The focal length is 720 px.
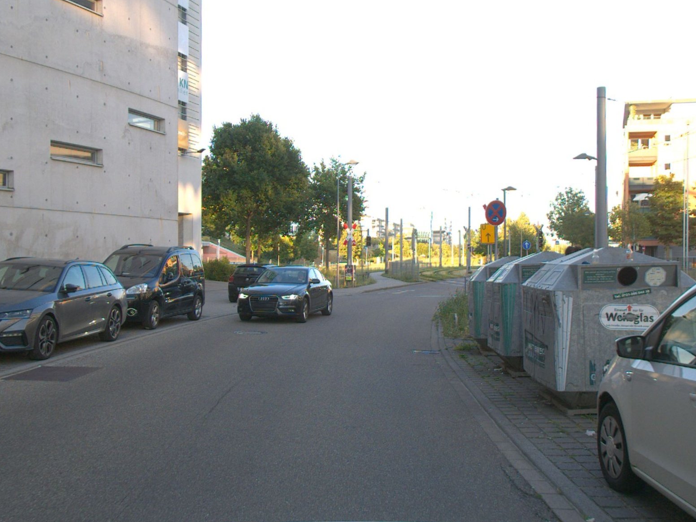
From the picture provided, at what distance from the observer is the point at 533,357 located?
8210mm

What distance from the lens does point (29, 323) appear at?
10425mm

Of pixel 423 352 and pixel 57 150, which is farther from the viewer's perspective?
pixel 57 150

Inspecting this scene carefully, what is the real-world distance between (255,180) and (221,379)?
39.5 metres

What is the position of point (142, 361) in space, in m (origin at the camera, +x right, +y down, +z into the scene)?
(-3.11, 1.45, 10.87)

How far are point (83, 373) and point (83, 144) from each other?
14270mm

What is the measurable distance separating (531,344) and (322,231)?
5568 centimetres

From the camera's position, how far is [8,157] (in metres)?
19.8

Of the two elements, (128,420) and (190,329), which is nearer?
(128,420)

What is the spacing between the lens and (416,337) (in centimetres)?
1539

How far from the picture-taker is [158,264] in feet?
54.3

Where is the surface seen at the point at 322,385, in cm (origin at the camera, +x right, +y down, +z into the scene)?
(-32, 148, 902)

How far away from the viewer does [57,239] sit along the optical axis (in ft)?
69.9

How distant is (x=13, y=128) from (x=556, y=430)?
1820 centimetres

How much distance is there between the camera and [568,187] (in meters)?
80.0

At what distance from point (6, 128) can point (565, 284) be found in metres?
17.5

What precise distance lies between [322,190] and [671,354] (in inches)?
2348

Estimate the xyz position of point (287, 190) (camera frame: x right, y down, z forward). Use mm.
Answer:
(-4231, -4732, 50581)

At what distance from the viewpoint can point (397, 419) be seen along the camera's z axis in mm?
7027

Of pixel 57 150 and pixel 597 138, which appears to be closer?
pixel 597 138

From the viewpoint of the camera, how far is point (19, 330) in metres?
10.3

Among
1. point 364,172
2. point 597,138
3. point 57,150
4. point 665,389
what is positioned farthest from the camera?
point 364,172

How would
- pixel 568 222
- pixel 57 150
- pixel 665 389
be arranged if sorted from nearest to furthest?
pixel 665 389 → pixel 57 150 → pixel 568 222
